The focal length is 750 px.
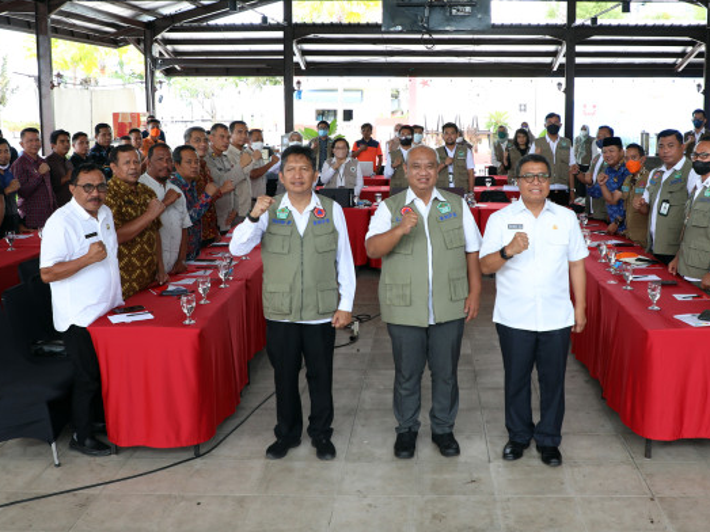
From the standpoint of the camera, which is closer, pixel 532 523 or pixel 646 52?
pixel 532 523

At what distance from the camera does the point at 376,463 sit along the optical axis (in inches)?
151

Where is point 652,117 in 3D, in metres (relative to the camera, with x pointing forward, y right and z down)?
(19.02, 7.86, -3.92)

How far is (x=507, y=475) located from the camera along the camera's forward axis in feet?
12.0

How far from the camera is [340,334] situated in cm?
604

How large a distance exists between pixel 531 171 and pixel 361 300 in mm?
3953

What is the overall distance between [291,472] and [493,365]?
2.02 metres

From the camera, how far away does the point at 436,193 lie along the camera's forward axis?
3609 mm

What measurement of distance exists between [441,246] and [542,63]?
1383 centimetres

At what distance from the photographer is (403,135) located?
1076 centimetres

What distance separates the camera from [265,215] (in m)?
3.67

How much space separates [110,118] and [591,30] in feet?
33.7

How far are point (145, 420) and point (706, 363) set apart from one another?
2.75 meters

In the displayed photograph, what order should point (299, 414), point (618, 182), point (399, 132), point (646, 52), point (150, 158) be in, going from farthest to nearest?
point (646, 52), point (399, 132), point (618, 182), point (150, 158), point (299, 414)

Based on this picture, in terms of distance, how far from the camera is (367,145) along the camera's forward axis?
11519 millimetres

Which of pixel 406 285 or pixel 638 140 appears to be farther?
pixel 638 140

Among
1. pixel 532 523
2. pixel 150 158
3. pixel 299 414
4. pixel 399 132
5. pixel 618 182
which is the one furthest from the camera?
pixel 399 132

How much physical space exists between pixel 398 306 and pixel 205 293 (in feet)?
3.98

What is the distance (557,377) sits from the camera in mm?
3596

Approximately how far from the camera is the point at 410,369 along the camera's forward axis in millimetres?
3696

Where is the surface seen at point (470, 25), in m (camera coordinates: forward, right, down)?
(10.48, 1.66, -3.46)

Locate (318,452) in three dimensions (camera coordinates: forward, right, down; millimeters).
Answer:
(3907, -175, 937)

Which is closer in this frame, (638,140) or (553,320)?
(553,320)
